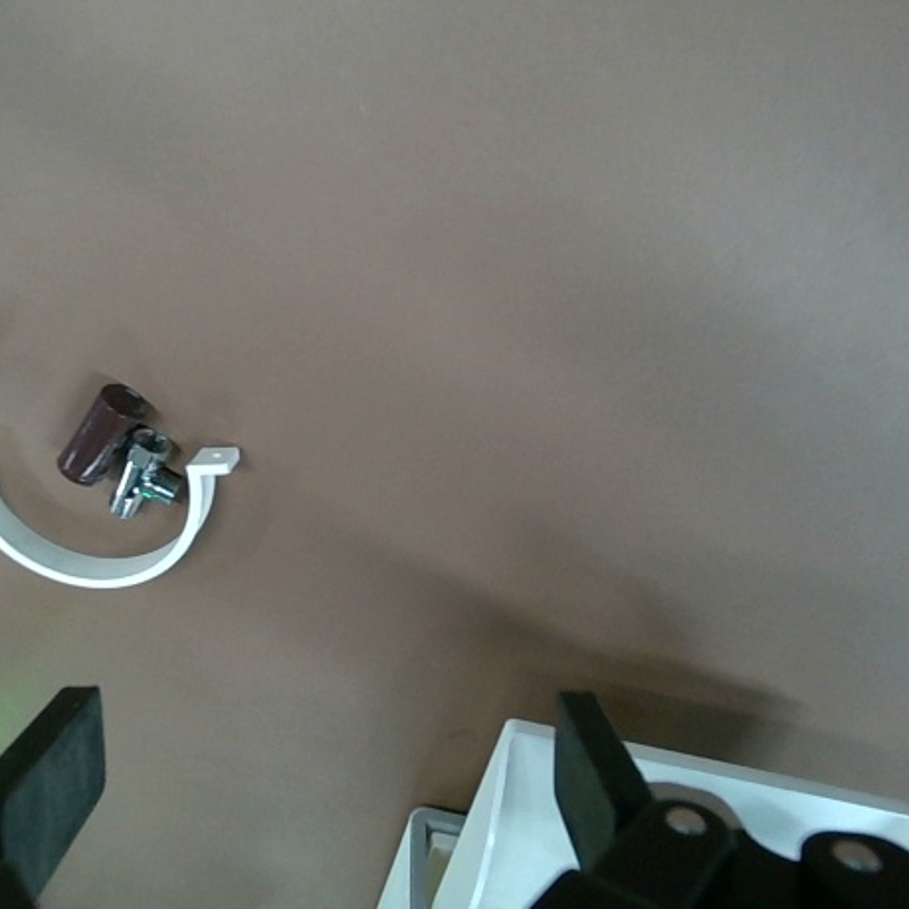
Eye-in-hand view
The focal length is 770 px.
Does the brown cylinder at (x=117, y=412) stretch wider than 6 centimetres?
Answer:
No.
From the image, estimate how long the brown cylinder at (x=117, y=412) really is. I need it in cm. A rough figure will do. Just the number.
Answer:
7
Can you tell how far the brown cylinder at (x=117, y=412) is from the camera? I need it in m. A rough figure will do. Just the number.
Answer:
0.45
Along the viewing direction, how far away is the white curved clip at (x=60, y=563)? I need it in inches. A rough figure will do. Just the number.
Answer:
20
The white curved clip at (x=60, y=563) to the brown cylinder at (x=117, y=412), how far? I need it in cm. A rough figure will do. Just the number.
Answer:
13
